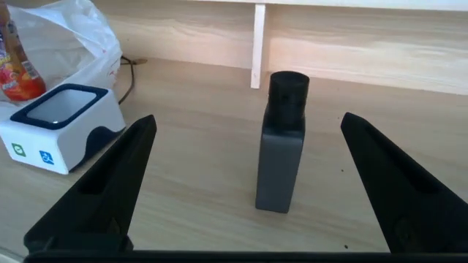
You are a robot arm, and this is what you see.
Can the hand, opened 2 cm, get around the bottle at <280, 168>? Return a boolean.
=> false
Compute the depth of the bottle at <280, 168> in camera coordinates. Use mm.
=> 207 mm
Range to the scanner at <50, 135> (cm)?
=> 27 cm
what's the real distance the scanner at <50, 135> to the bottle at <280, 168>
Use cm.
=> 26 cm
